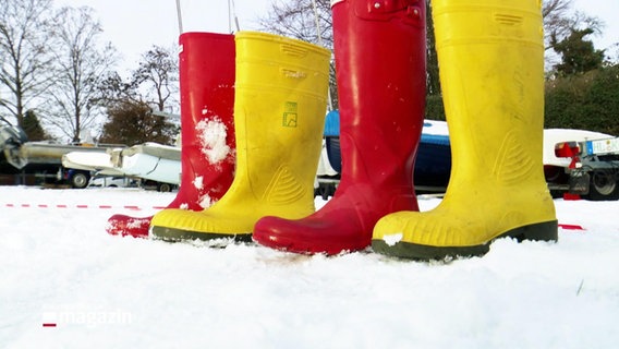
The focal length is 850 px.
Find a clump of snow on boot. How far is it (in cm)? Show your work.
Pixel: (213, 140)
Edge pixels: (208, 120), (219, 161)
Span in pixels = sqrt((219 - 208)^2 + (161 - 120)^2) = 42 px
Physical span: about 8.5 cm
Distance = focal length * physical span / span in pixels = 850 * 8.5 / 42 = 172.0 cm
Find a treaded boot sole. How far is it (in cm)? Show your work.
Pixel: (465, 251)
Edge pixels: (376, 251), (557, 231)
Span in pixels = sqrt((557 - 376)^2 + (251 - 231)^2) = 182 px
Physical span: about 24.9 cm
Distance = focal length * physical span / span in pixels = 850 * 24.9 / 182 = 116.3 cm
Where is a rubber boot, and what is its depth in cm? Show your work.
Pixel: (265, 141)
Edge pixels: (223, 241), (306, 43)
Span in pixels = sqrt((306 - 223)^2 + (241 - 43)^2) = 215 px
Physical span: about 38.2 cm
Distance = focal length * physical span / span in pixels = 850 * 38.2 / 215 = 151.0 cm
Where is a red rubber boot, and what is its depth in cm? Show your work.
Pixel: (201, 127)
Edge pixels: (146, 236), (222, 35)
Span in pixels = sqrt((222 - 146)^2 + (236 - 35)^2) = 215 px
Physical span: about 42.9 cm
Distance = focal length * physical span / span in pixels = 850 * 42.9 / 215 = 169.6 cm
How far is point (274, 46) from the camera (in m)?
1.528
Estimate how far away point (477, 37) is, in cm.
123.8
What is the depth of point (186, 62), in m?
1.735
